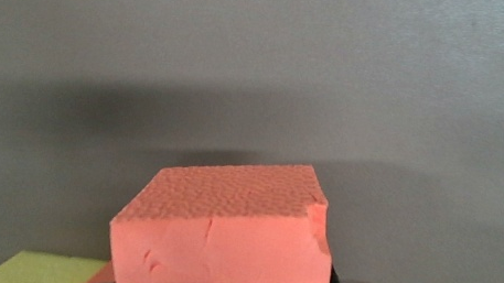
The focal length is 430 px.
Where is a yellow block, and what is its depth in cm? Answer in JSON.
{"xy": [42, 280], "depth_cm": 22.2}
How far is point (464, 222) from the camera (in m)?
0.218
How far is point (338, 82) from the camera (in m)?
0.220
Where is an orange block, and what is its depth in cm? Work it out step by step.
Pixel: (221, 254)
Edges: (114, 266), (330, 263)
Span in pixels = sqrt((330 - 114)^2 + (266 - 263)^2) = 216 px
Actual span: about 5.3 cm
Distance from the camera = focal length * actual span / span in pixels = 430 * 5.3 / 216 = 10.6 cm
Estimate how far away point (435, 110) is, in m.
0.215
